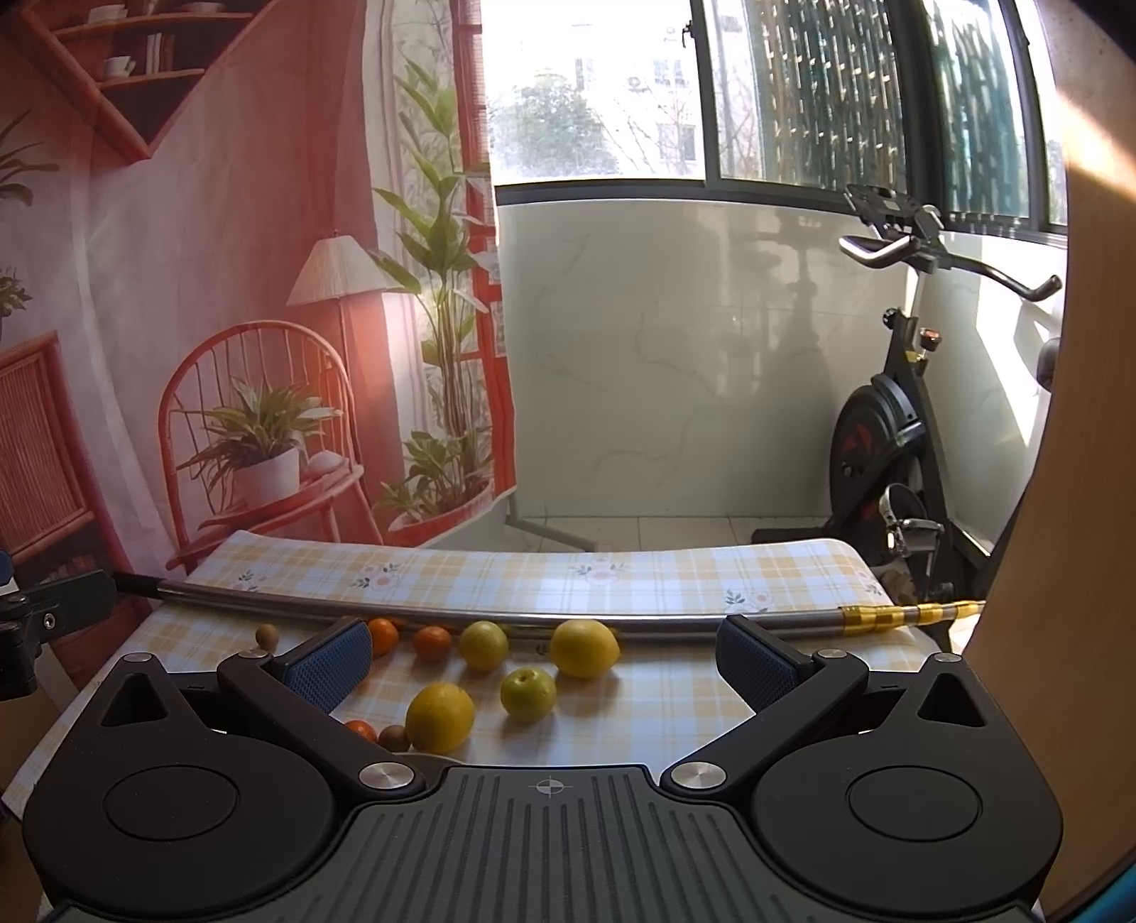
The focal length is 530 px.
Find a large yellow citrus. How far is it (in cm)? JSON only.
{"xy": [441, 716], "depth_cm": 38.4}
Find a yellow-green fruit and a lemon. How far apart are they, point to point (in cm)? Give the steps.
Yellow-green fruit: pixel (483, 644), depth ≈ 47.4 cm
Lemon: pixel (584, 648), depth ≈ 45.3 cm
Offset across the image ≈ 9.2 cm
Depth offset = 47.4 - 45.3 = 2.1 cm
Total distance = sqrt(offset across the image^2 + depth offset^2) = sqrt(9.2^2 + 2.1^2) = 9.4 cm
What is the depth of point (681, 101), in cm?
120.4
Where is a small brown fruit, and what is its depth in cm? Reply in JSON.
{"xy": [393, 738], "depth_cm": 38.9}
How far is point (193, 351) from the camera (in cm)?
70.8
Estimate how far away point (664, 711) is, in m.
0.43
